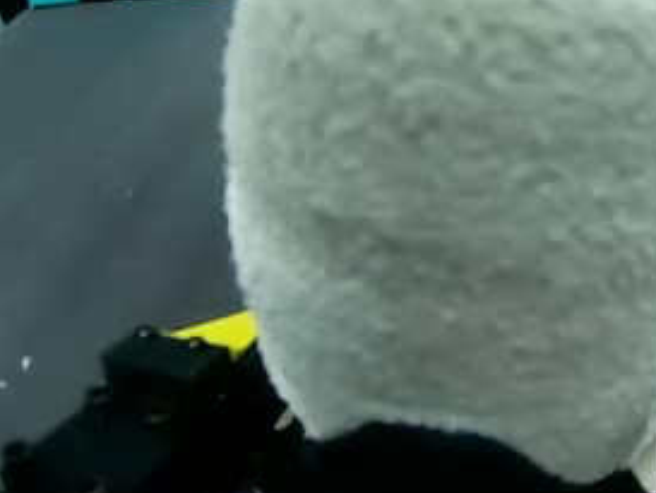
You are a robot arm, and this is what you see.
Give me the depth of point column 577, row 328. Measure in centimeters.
5
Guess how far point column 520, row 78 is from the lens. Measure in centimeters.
4
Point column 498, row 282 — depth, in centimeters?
5
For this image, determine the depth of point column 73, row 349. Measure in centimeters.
16
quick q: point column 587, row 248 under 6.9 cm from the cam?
yes
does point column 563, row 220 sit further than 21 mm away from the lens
yes
